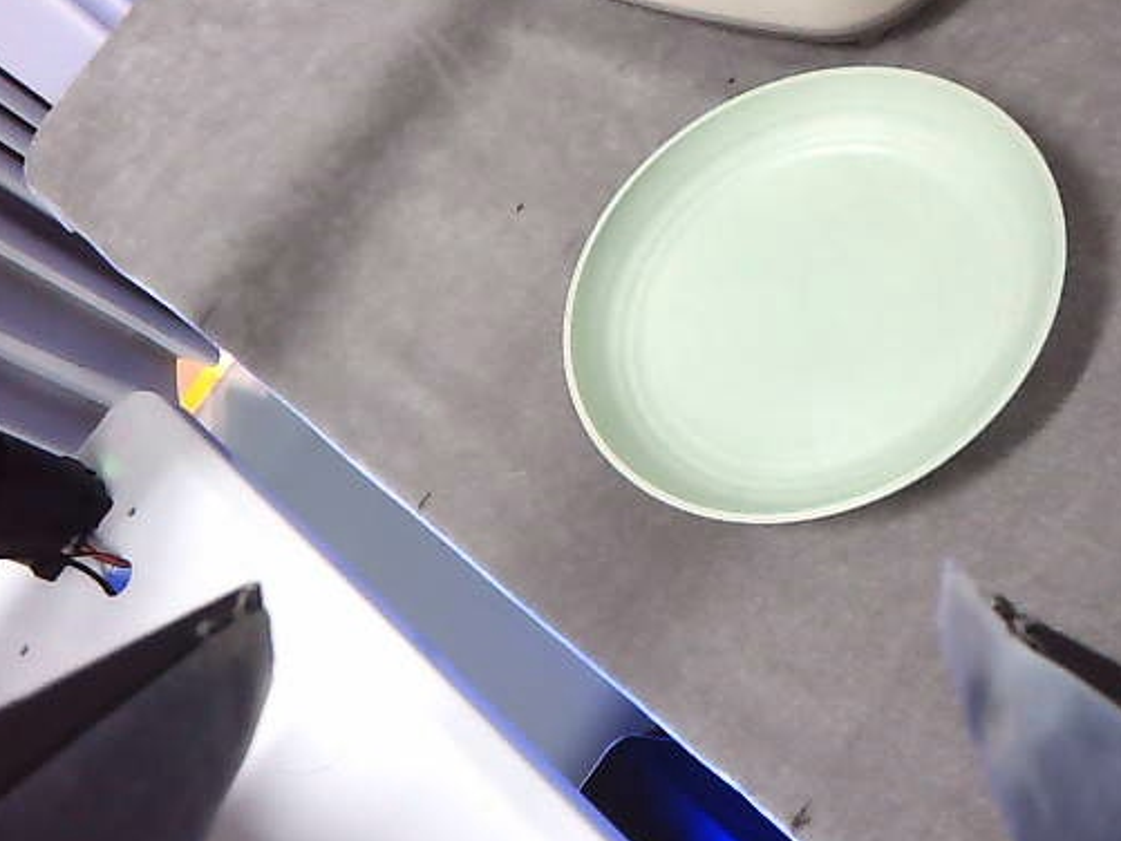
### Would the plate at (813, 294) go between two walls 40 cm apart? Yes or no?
yes

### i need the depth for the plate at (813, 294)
Its depth is about 40.7 cm.

